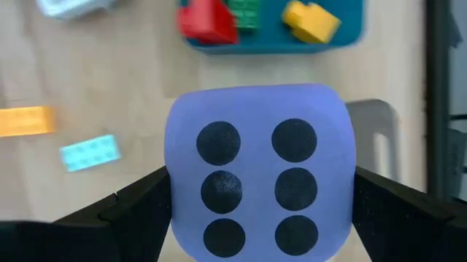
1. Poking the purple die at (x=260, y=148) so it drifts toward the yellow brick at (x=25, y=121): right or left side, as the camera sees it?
right
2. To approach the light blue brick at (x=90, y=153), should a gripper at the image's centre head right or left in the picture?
left
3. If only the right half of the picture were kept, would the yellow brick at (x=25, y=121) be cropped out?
yes
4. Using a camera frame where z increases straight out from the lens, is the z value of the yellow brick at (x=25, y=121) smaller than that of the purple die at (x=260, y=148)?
no
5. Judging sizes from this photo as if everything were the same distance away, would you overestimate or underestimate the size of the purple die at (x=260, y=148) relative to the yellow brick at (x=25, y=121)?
overestimate
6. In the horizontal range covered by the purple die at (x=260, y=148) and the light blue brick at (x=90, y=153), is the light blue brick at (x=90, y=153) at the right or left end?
left
